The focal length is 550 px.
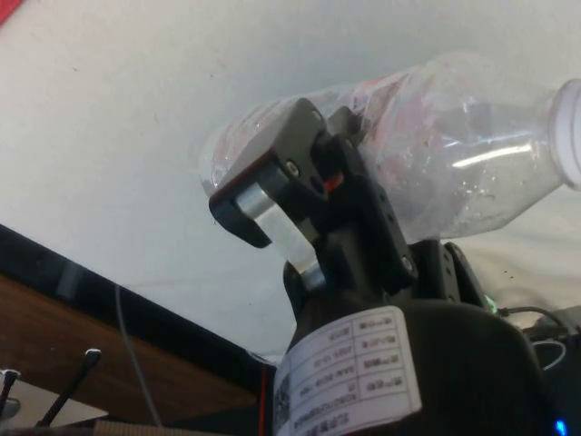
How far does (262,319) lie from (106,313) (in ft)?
1.022

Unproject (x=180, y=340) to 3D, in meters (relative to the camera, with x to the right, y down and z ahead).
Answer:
(-0.227, 0.227, 1.120)

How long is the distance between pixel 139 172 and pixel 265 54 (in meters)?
0.217

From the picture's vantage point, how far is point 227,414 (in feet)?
4.360

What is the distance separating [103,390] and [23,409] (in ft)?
1.265

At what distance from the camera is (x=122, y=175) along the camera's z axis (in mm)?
626

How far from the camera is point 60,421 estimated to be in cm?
157.3

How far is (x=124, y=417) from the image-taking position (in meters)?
1.442

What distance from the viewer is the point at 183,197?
0.654m

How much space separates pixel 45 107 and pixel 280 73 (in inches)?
9.37

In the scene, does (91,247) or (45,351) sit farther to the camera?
(45,351)

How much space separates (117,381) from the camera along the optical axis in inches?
48.62

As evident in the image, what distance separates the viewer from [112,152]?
59.7 centimetres

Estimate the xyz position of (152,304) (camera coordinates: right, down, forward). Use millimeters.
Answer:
(-254, 140, 1011)

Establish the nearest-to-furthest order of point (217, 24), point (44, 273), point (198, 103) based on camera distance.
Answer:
1. point (217, 24)
2. point (198, 103)
3. point (44, 273)

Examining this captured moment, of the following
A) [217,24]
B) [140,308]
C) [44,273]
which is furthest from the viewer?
[140,308]

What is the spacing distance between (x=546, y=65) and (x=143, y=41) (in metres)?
0.351

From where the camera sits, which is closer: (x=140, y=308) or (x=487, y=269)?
(x=487, y=269)

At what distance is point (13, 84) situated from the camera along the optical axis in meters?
0.527

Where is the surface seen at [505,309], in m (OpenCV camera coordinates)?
(0.315, 0.120, 0.822)

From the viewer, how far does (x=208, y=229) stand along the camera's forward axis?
27.71 inches

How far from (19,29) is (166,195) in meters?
0.235

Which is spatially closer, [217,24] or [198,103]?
[217,24]
